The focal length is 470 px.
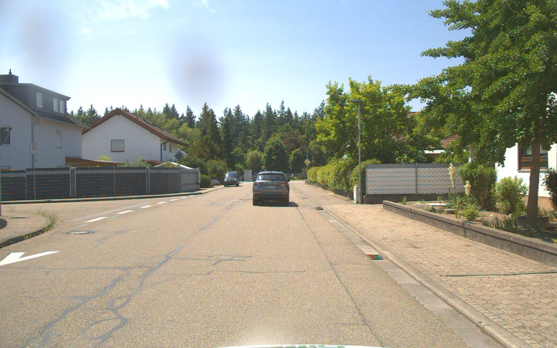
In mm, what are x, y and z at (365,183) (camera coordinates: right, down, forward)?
(4047, 571, 22838)

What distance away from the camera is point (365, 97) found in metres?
25.2

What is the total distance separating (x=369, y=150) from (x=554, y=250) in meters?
20.1

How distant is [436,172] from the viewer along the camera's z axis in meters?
22.9

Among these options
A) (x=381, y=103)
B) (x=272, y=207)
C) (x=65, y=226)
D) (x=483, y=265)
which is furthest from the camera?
(x=381, y=103)

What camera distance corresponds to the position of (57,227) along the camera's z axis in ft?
45.0

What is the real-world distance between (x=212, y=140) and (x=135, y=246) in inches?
2754

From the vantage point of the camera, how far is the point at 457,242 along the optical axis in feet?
32.1

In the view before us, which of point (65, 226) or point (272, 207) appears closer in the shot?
point (65, 226)

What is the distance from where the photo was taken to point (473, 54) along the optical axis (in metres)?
12.2

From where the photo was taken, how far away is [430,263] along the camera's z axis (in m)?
7.74

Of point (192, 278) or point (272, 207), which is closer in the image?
point (192, 278)

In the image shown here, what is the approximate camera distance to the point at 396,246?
9639mm

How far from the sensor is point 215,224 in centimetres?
1395

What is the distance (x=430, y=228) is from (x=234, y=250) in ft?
18.8

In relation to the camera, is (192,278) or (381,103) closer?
(192,278)

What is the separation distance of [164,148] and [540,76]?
48.5m

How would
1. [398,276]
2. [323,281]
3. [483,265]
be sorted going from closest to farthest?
[323,281] < [398,276] < [483,265]

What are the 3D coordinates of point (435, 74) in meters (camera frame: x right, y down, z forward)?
(3.35, -2.04, 10.33)

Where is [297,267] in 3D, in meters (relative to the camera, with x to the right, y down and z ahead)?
(0.23, 1.49, 7.56)

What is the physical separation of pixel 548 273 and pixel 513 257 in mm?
1171

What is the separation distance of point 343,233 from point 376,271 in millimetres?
4586

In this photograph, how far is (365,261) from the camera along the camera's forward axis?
8.25 meters
